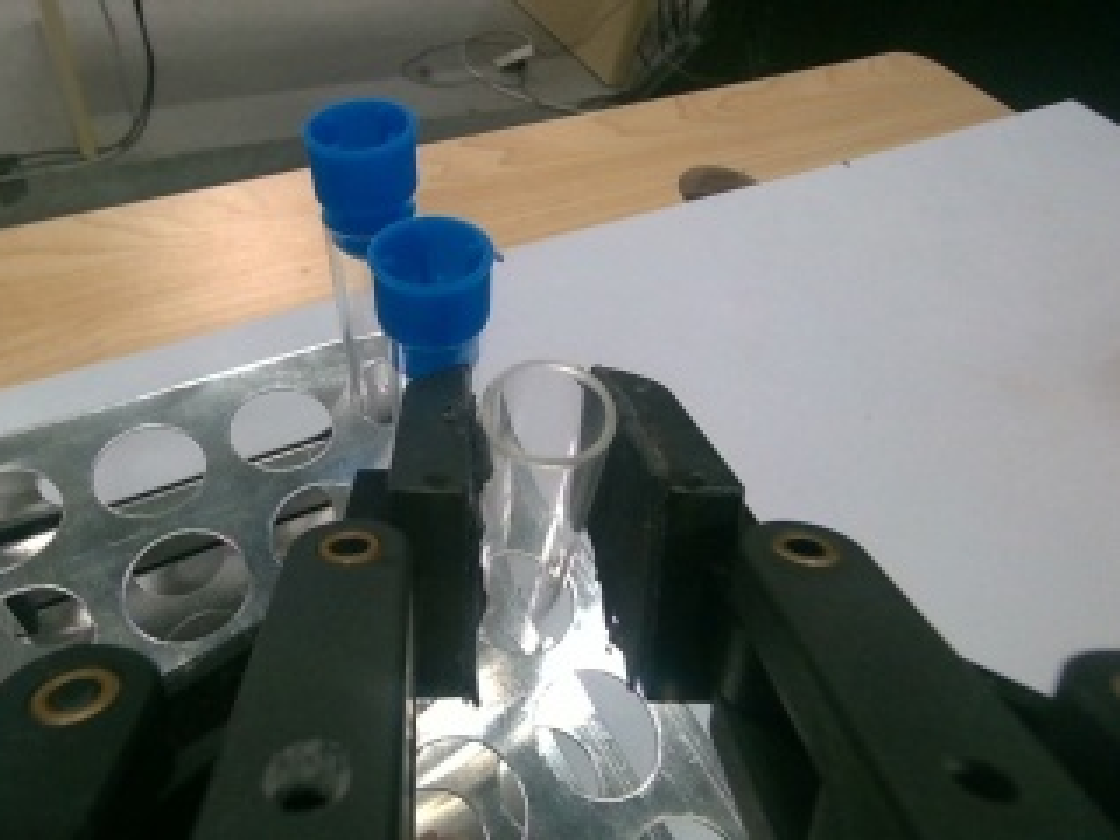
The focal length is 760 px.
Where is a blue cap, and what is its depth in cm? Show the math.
Location: (432, 250)
Edge pixels: (430, 218), (430, 372)
Apparent span = 372 - 218 = 154 px
Actual span ≈ 1.8 cm
Depth = focal length × actual span / apparent span = 760 × 1.8 / 154 = 8.9 cm
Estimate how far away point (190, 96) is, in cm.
155.5
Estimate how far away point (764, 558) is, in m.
0.071
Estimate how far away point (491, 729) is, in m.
0.093
